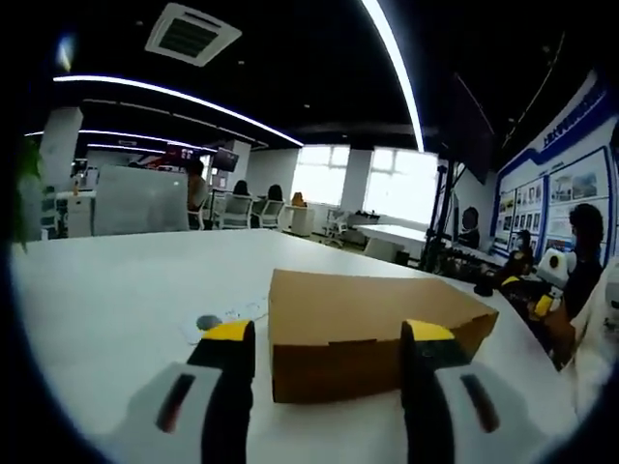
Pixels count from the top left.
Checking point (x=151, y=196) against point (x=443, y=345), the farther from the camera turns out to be point (x=151, y=196).
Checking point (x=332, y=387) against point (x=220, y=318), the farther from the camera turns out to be point (x=220, y=318).
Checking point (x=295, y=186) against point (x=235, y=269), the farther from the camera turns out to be point (x=295, y=186).
